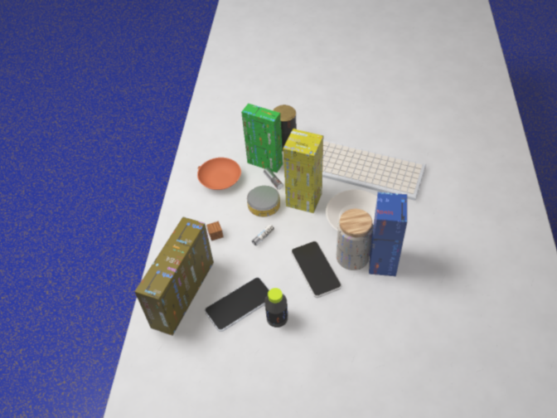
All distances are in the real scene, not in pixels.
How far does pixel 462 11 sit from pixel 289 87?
758 mm

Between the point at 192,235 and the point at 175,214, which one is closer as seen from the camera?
the point at 192,235

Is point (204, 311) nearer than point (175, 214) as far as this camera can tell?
Yes

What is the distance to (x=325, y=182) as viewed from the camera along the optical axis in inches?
61.25

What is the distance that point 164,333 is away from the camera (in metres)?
1.290

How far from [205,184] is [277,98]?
0.408m

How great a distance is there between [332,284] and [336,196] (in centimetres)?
25.9

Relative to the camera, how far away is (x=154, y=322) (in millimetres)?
1263

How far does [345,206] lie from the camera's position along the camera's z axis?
58.81 inches

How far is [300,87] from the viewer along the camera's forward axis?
1.817m

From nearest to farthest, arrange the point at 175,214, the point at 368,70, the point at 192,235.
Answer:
1. the point at 192,235
2. the point at 175,214
3. the point at 368,70

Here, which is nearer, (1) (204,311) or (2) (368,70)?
(1) (204,311)

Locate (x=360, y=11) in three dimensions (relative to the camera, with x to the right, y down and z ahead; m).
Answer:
(0.296, -0.716, 2.083)

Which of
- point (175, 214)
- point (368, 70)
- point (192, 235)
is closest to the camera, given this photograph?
point (192, 235)

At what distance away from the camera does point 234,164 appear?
158.5cm

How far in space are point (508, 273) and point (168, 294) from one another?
0.785m

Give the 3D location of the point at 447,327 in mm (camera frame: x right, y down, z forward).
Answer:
(374, 262, 1266)

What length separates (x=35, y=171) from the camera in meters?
2.501

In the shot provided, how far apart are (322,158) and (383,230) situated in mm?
281

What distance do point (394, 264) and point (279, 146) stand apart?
450mm

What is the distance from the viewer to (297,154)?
134.4cm

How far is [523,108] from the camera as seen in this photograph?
264.4 cm

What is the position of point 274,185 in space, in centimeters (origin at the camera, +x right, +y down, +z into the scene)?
(-1.0, -6.3, 154.1)
